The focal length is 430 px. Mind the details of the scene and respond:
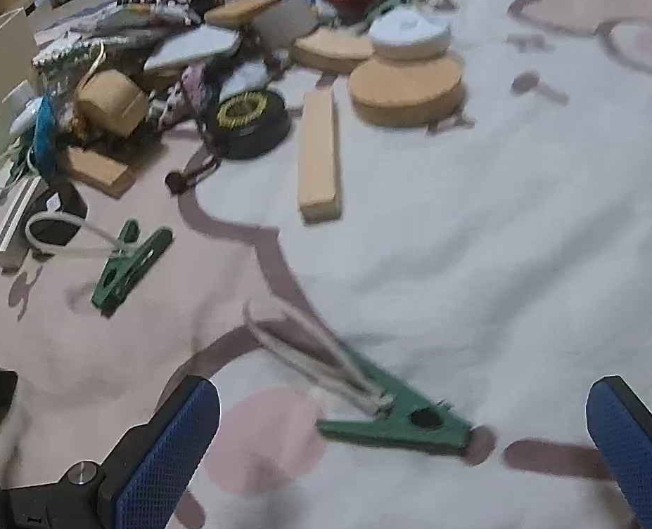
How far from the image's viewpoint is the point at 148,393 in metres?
0.165

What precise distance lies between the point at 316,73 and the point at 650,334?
0.820 feet

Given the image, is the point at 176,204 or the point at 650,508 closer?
the point at 650,508

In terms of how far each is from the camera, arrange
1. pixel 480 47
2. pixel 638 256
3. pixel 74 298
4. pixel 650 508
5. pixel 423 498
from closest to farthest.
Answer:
pixel 650 508 < pixel 423 498 < pixel 638 256 < pixel 74 298 < pixel 480 47

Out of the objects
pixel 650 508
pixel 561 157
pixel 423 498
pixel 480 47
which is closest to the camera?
pixel 650 508

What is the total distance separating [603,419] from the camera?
0.285 feet

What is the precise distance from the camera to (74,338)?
7.45 inches

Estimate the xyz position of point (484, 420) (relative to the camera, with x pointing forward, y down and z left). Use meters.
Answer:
(0.132, 0.053, -0.051)

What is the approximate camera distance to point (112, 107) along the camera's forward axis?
0.224 meters

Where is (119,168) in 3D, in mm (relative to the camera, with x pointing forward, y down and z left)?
(247, -58, 131)

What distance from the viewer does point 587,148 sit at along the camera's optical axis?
0.597 feet

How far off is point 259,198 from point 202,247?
0.038m

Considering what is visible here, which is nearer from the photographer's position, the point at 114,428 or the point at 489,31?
the point at 114,428

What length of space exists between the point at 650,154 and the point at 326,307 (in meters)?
0.178

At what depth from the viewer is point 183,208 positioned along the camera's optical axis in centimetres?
22.1

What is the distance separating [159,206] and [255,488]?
157 mm

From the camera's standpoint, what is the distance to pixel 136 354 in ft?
0.578

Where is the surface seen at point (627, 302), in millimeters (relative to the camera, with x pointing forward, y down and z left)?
(137, 16, -115)

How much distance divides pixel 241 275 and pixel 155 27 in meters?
0.234

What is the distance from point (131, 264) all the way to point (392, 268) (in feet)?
0.402

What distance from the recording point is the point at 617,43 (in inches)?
9.04

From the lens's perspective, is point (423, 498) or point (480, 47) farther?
point (480, 47)

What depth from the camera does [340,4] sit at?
280 millimetres
